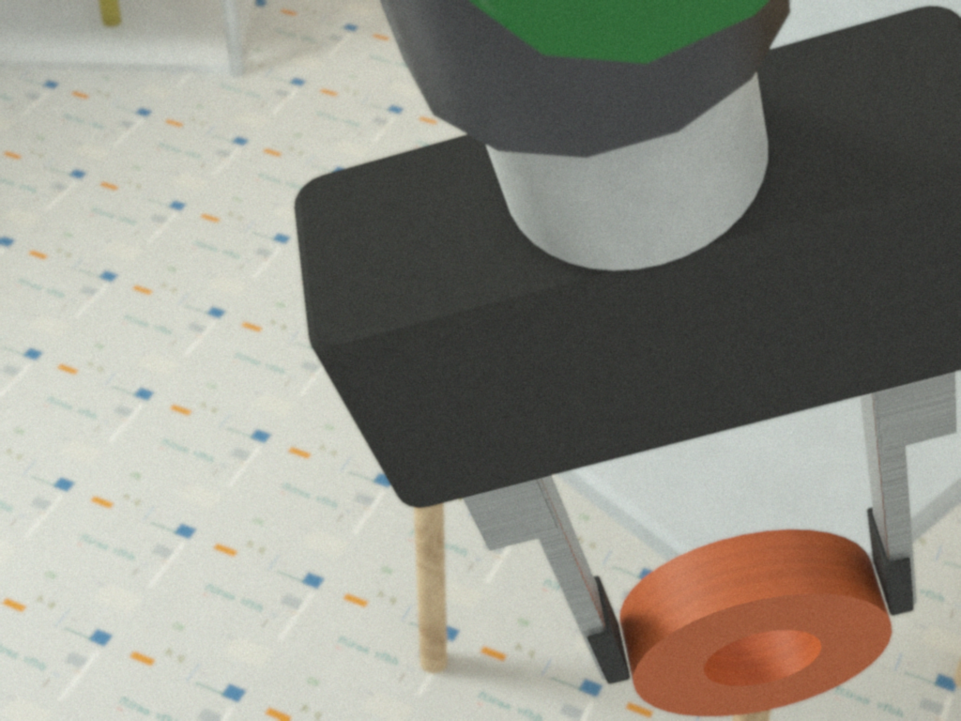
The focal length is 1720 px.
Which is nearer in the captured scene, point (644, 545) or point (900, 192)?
point (900, 192)

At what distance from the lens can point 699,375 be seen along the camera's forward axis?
326mm

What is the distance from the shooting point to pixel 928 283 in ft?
1.03

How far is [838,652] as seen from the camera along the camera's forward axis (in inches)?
18.36

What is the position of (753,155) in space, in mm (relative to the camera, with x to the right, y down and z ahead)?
(46, -35, 290)

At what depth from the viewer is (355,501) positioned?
1.91 metres

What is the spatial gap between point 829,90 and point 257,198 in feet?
6.66

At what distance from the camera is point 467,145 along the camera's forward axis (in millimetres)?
323

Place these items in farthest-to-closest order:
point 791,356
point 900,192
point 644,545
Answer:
point 644,545
point 791,356
point 900,192

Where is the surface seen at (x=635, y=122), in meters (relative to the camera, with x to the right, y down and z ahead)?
(0.023, -0.035, 0.254)

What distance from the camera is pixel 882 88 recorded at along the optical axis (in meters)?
0.31

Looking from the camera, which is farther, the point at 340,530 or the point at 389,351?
the point at 340,530

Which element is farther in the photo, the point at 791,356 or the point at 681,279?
the point at 791,356

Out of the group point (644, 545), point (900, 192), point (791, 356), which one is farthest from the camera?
point (644, 545)

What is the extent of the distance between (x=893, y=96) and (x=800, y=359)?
5.3cm

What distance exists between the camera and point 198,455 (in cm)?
195.8

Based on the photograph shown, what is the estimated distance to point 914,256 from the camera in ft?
1.00

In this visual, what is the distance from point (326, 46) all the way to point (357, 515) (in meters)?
0.93

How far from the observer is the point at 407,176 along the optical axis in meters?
0.32

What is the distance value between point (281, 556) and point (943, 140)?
5.249 feet

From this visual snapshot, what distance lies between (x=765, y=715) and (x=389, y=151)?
124.8 centimetres

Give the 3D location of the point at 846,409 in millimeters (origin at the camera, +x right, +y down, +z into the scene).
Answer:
(289, 39, 1361)

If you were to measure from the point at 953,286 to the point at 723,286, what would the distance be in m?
0.04
